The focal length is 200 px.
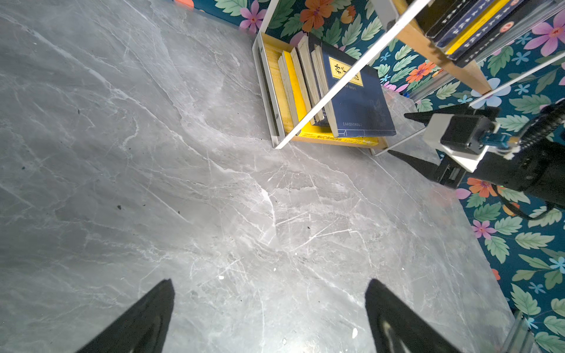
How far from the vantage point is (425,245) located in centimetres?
45.1

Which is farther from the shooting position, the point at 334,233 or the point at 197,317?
the point at 334,233

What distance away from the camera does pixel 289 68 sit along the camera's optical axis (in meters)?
0.324

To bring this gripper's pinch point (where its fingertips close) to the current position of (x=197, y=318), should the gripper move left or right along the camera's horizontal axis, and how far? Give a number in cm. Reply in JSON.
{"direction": "left", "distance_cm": 7.3}

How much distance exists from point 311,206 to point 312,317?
144mm

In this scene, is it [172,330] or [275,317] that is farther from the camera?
[275,317]

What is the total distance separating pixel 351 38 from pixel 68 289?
0.657 m

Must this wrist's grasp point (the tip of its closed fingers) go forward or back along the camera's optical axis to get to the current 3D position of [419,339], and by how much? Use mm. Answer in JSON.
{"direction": "back", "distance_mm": 33}

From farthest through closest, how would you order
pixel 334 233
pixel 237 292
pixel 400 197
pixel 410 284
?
pixel 400 197, pixel 410 284, pixel 334 233, pixel 237 292

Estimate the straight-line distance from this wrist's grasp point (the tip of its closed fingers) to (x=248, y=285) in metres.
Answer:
0.157

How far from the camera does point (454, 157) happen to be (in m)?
0.232

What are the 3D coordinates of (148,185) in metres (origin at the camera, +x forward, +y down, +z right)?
(0.217, 0.007, -0.135)

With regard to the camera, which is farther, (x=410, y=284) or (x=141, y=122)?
(x=410, y=284)

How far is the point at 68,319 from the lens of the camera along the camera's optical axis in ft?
0.515

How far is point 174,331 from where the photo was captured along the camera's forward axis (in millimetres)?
186

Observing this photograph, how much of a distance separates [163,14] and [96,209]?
29.3 cm

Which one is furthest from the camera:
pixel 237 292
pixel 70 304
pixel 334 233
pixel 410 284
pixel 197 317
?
pixel 410 284

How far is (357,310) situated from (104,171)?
0.373 metres

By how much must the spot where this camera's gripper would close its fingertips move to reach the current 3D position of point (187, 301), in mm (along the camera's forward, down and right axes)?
(105, 64, -83)

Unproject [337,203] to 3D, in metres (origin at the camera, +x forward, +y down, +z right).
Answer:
(0.357, 0.042, 0.121)

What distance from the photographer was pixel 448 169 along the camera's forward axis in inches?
10.45

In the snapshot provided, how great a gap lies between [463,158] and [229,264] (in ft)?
0.951

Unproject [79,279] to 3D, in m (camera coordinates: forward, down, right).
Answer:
(0.167, 0.080, -0.163)

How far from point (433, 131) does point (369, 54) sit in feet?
0.392

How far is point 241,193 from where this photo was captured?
269 mm

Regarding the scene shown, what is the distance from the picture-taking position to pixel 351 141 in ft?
1.208

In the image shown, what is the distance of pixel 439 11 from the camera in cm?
16.8
